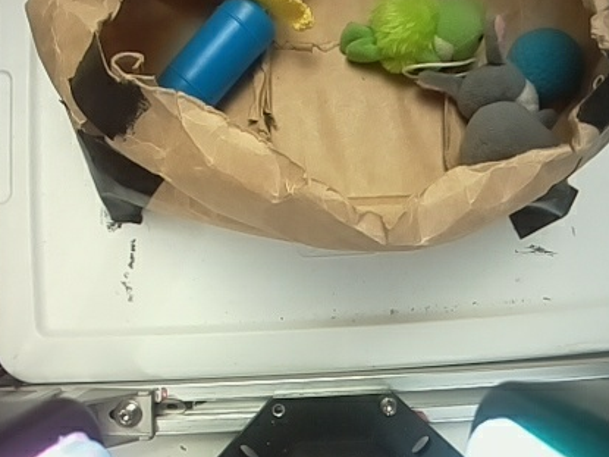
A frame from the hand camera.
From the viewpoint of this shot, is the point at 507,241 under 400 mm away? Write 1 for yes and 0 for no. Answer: 1
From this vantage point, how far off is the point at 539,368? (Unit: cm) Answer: 27.7
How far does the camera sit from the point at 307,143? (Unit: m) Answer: 0.284
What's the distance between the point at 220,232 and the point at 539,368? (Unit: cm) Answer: 19.9
